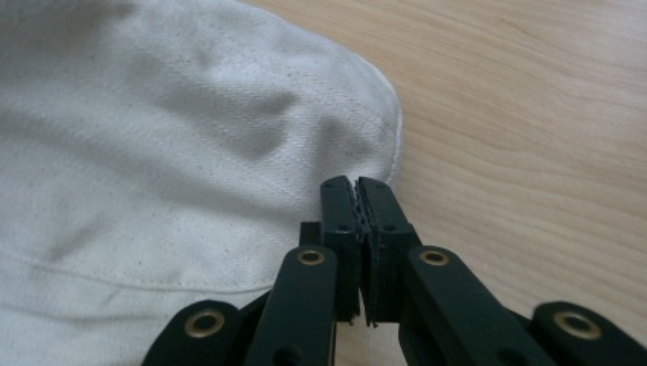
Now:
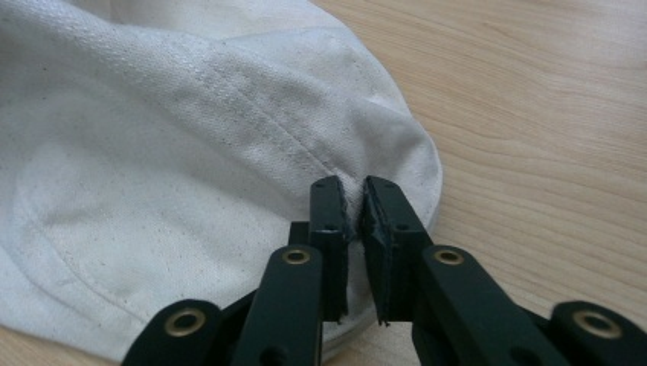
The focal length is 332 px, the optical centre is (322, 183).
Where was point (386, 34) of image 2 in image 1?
[396, 30]
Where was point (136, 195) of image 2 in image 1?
[132, 207]
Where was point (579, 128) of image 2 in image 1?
[598, 140]
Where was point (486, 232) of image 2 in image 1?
[492, 253]
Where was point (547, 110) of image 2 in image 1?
[564, 119]
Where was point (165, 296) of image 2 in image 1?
[161, 313]
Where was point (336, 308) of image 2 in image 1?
on the gripper
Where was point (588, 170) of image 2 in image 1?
[605, 186]
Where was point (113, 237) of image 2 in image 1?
[109, 250]
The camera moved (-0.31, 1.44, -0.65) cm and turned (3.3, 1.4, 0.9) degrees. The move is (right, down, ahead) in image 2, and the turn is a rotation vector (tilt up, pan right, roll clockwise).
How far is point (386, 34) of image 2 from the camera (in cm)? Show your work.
Same point in image 1: (396, 30)
Lens distortion: small
With the camera's turn undone = (396, 30) rotated by (-3.3, -1.4, -0.9) degrees = (384, 52)
Disparity in y = 52 − 34 = 18 px
Pixels from centre = 52 − 183 = -131 px
Depth = (focal length × move down − pixels from centre × move ahead) ÷ disparity = (332 × 1.44 − (-131) × (-0.65)) ÷ 18 = (478.08 − 85.15) ÷ 18 = 392.93 ÷ 18 = 21.8 cm
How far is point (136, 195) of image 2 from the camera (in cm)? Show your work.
Same point in image 1: (132, 207)
Lens distortion: small
With the camera's turn undone = (132, 207) rotated by (-3.3, -1.4, -0.9) degrees = (120, 230)
Disparity in y = 230 − 195 = 35 px
Pixels from centre = 230 − 183 = 47 px
Depth = (focal length × move down − pixels from centre × move ahead) ÷ disparity = (332 × 1.44 − 47 × (-0.65)) ÷ 35 = (478.08 − (-30.55)) ÷ 35 = 508.63 ÷ 35 = 14.5 cm
